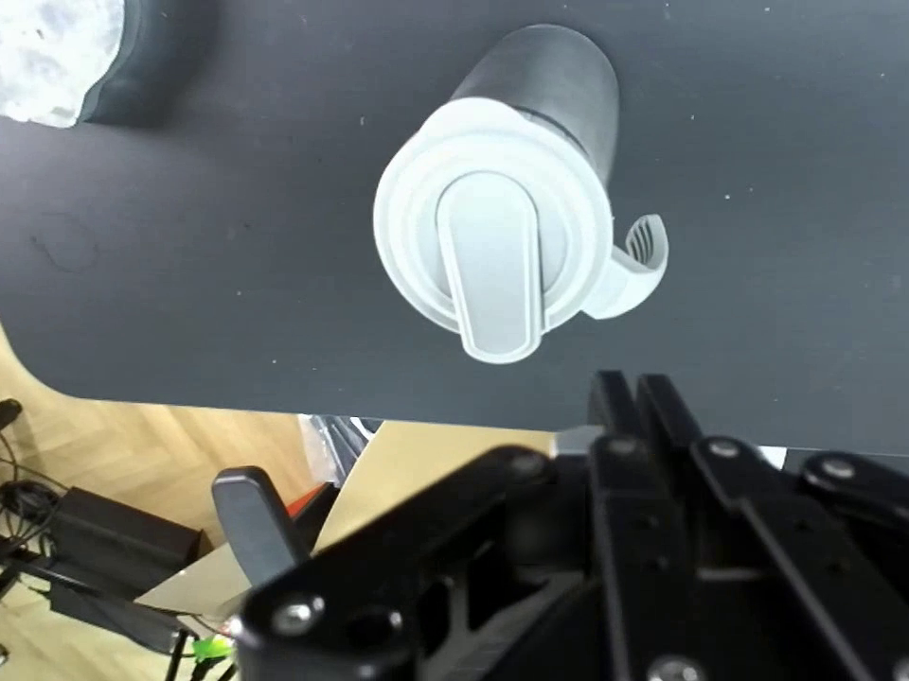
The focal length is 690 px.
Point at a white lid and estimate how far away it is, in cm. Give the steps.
Location: (492, 218)
Edge pixels: (402, 146), (583, 303)
Size in the image = √((583 − 402)² + (303 − 146)²) = 240 px
Actual size ≈ 8.7 cm
Distance = focal length × actual size / size in the image = 690 × 8.7 / 240 = 25.0 cm
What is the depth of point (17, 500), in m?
1.857
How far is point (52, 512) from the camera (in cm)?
179.8
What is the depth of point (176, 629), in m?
1.891
